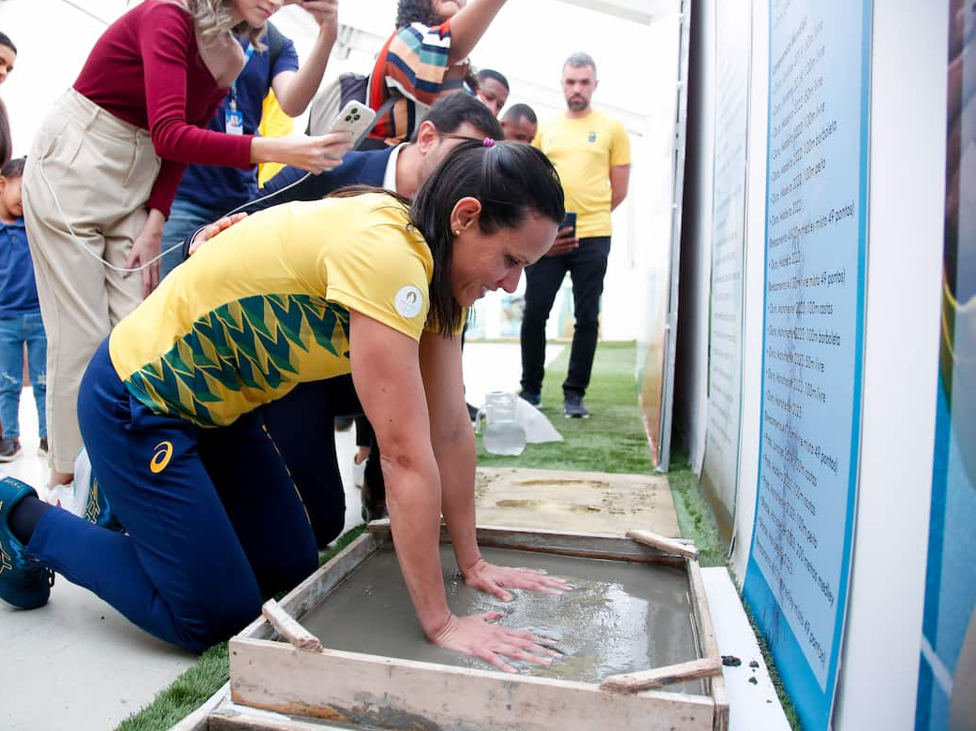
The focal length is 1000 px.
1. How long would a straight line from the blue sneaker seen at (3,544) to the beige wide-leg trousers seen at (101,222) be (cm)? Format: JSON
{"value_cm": 81}
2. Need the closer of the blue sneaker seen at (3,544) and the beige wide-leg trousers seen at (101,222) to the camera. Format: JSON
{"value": "blue sneaker"}
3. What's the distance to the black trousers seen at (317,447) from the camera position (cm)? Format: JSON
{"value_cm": 250}
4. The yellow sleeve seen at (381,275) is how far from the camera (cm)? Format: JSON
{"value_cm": 167}
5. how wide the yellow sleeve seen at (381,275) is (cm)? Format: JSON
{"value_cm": 17}
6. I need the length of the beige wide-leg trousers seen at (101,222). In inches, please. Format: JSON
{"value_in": 35}
